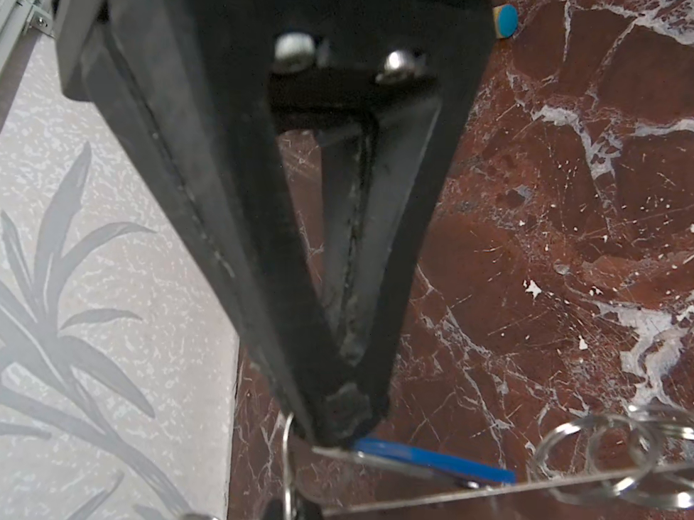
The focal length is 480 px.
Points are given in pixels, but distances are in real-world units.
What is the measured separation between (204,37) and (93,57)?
0.109ft

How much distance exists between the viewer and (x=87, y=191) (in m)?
0.608

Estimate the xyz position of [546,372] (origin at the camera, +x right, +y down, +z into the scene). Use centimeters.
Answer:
(13.0, 7.0, 33.6)

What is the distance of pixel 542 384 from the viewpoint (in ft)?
1.102

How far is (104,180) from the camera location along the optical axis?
63.3cm

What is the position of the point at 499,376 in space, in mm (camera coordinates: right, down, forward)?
(106, 78, 359)

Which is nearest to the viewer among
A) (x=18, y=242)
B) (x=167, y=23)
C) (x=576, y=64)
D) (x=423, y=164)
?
(x=167, y=23)

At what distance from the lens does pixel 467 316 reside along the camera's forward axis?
394mm

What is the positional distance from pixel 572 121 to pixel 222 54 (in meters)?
0.379

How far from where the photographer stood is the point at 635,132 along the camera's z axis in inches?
13.59

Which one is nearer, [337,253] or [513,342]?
[337,253]

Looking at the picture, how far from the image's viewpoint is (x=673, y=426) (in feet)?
0.887

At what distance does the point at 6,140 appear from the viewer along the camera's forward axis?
0.553 meters

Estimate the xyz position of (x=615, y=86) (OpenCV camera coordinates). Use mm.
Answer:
(190, -118, 366)

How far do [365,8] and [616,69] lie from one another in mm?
364

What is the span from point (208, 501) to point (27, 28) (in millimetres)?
634

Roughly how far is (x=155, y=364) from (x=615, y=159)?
0.525 meters

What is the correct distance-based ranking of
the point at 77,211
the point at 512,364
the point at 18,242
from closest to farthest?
the point at 512,364 < the point at 18,242 < the point at 77,211

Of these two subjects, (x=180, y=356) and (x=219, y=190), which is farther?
(x=180, y=356)

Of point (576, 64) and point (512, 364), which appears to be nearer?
point (512, 364)

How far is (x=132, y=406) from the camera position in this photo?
1.800 feet

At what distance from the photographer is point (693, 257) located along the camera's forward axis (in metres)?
0.299

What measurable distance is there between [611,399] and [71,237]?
58.1cm
